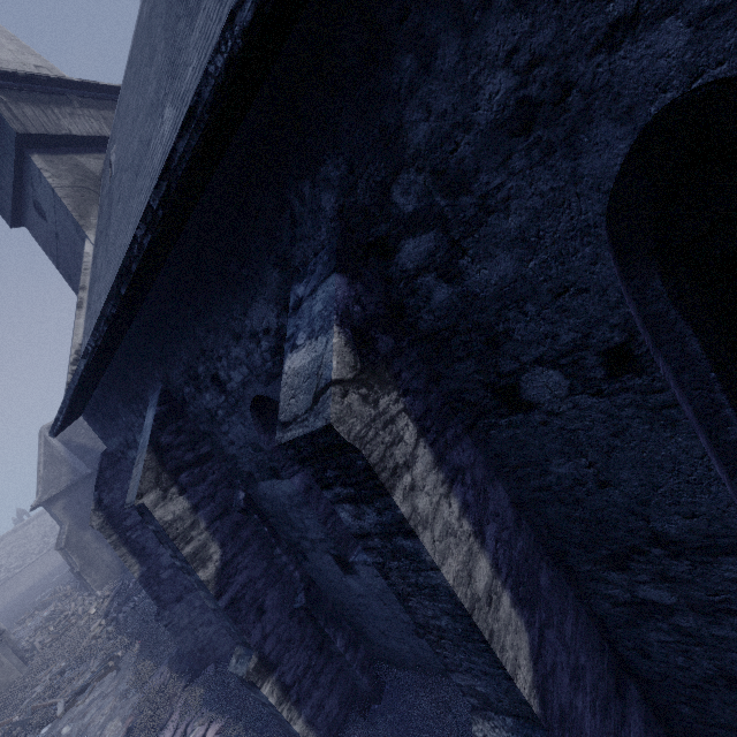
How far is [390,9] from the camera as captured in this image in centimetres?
206

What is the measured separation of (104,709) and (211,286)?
14.4m

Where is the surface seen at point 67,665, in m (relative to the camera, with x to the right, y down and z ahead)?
(-12.98, 12.78, 15.88)

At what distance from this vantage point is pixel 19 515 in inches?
3147

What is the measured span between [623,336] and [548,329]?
41 cm

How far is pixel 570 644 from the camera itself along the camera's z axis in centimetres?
304

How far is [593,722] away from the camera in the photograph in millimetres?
2871

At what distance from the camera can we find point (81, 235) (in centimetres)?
995

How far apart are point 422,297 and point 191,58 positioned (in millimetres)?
3270

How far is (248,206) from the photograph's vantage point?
3.24 metres

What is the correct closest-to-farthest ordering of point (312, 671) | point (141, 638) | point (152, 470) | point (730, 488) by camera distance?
point (730, 488) → point (152, 470) → point (312, 671) → point (141, 638)

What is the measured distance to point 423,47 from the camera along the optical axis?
2.06 metres

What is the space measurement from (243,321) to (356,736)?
6224 millimetres

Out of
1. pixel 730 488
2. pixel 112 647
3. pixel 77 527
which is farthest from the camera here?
pixel 77 527

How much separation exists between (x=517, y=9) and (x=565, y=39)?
284 mm

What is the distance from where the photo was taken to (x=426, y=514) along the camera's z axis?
248cm

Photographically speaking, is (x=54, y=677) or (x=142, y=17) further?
(x=54, y=677)

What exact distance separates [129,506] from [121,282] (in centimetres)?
319

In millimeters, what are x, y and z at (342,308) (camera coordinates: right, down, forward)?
(-185, -432, 2631)

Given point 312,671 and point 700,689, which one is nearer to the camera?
point 700,689

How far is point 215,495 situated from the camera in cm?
568

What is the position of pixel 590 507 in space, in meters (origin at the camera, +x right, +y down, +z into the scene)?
(1.71, 1.07, 2.85)

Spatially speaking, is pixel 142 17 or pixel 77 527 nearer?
pixel 142 17
